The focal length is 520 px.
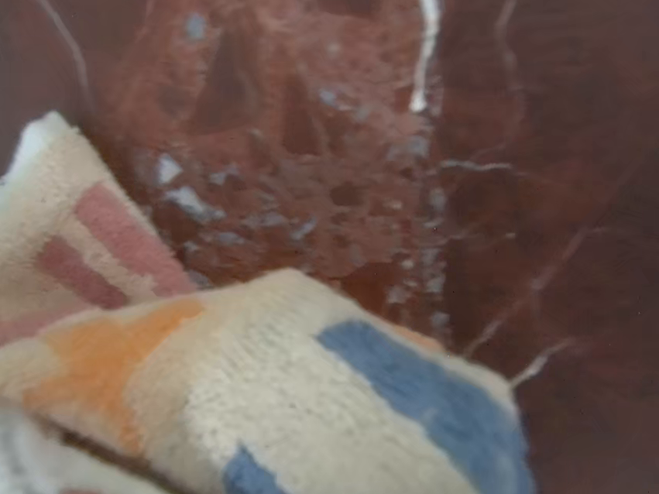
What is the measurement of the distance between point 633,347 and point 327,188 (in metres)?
0.07

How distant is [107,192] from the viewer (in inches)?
4.69

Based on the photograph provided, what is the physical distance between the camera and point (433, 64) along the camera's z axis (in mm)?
114

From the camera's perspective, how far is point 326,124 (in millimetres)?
118

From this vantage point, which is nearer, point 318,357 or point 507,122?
point 318,357

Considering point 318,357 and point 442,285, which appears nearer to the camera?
point 318,357

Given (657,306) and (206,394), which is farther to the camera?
(657,306)

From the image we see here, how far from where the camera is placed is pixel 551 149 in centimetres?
11.4

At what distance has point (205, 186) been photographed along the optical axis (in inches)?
4.85

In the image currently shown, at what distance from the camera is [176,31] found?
0.392ft

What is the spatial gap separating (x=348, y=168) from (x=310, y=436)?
0.06 meters

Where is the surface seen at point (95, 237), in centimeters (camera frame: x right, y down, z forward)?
(-5.3, -0.2, 11.6)

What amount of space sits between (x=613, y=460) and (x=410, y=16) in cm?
10.3

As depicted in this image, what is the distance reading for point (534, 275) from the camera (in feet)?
0.39

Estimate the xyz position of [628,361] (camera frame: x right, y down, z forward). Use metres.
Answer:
(0.065, 0.024, 0.118)

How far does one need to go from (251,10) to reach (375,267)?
60 mm

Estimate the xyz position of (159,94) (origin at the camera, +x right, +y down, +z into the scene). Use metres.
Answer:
(-0.040, -0.033, 0.122)

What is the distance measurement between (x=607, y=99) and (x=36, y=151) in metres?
0.12

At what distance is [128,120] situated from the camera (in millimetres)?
123

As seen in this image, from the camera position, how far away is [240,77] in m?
0.12

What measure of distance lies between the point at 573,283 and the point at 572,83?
0.128 feet
